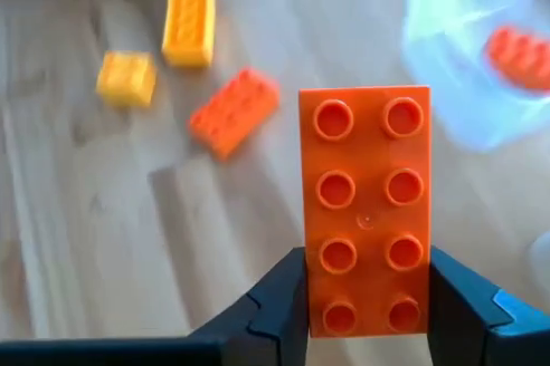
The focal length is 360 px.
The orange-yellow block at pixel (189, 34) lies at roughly 11 inches from the camera.
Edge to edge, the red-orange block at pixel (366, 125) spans 1 inch.
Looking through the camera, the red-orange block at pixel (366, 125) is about 3 inches away.
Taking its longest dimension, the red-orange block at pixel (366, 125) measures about 2 inches.
